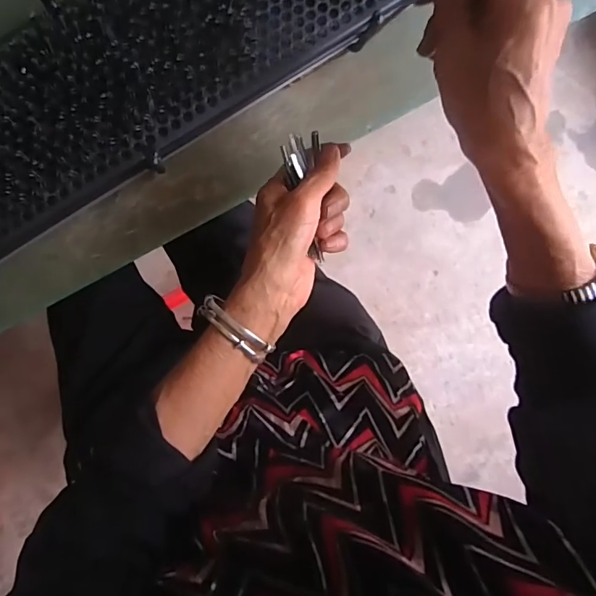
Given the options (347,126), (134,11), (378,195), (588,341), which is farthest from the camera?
(378,195)

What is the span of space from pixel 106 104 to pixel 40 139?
57 mm

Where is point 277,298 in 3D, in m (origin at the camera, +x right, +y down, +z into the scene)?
(-0.018, -0.002, 0.308)

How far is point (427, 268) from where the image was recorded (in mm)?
1114

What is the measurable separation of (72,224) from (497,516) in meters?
0.387

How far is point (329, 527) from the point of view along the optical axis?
0.881ft

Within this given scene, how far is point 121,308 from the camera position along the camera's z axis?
0.502 meters

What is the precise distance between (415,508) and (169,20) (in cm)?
36.5

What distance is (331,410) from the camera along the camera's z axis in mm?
397

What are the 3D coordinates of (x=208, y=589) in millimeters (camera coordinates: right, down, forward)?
(-56, 164, 268)

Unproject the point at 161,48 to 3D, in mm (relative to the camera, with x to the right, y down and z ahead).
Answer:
(-106, -193, 308)

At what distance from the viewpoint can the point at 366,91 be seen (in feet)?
1.397

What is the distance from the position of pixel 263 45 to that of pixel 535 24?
0.192 metres

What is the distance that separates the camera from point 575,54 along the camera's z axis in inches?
44.34

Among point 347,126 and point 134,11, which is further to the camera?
point 347,126

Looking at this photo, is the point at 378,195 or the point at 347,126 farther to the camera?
the point at 378,195

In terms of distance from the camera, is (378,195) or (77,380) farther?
(378,195)

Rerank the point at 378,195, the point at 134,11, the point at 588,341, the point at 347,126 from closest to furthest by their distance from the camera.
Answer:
the point at 134,11 → the point at 588,341 → the point at 347,126 → the point at 378,195

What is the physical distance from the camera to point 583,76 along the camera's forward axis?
114.6 cm

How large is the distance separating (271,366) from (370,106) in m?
0.269

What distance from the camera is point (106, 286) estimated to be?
1.636 ft

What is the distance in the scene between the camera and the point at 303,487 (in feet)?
1.019

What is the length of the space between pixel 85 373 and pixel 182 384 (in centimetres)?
22.8
